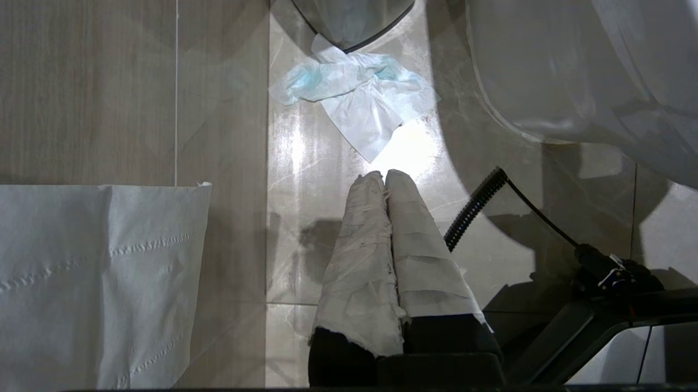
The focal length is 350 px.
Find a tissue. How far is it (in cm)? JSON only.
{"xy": [372, 94], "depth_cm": 59.0}
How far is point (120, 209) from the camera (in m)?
0.12
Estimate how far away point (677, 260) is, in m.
0.58
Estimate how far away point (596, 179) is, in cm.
58.3
